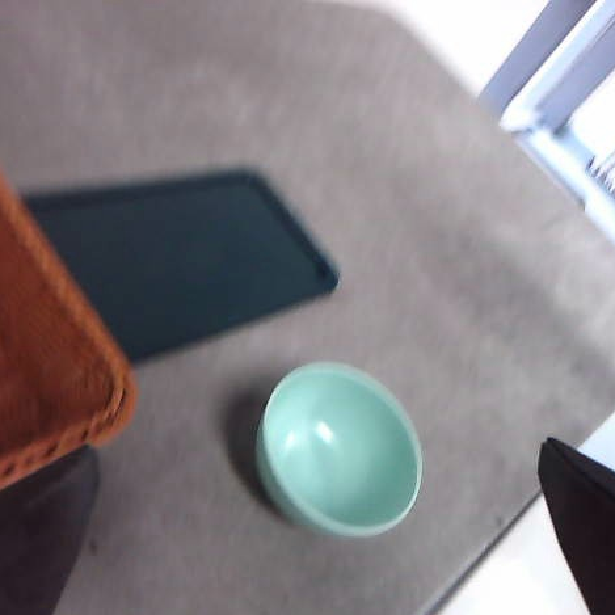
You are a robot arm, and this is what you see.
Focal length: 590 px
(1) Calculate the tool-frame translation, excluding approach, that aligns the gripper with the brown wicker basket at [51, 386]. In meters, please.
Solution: Left: 0.164 m, down: 0.095 m
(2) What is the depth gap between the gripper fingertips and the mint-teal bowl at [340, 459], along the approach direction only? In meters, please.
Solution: 0.272 m
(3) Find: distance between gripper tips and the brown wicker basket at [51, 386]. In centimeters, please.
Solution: 28.9 cm
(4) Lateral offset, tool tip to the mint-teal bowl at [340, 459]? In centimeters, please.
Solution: Right: 1.2 cm
